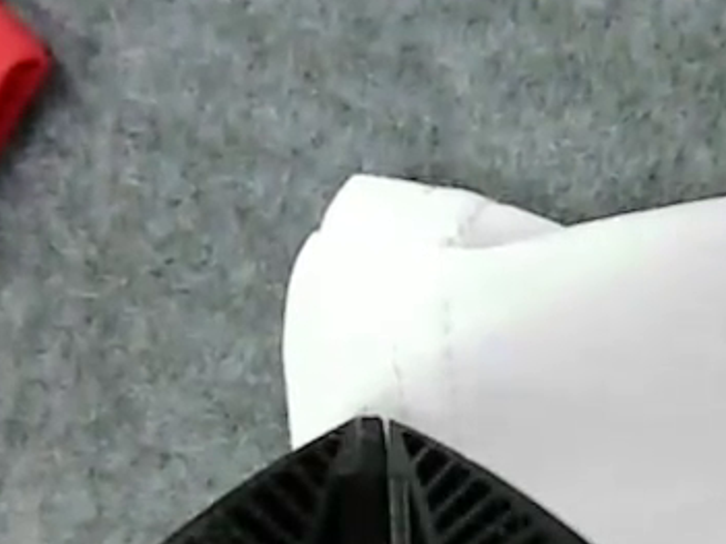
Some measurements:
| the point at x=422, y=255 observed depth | 13.3 cm. |
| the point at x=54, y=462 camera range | 14.2 cm. |
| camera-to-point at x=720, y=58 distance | 13.6 cm. |
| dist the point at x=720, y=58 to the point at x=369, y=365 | 6.8 cm. |
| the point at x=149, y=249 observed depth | 14.2 cm. |
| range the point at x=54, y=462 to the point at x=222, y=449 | 2.5 cm. |
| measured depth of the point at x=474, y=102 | 13.9 cm. |
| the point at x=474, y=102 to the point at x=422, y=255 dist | 2.5 cm. |
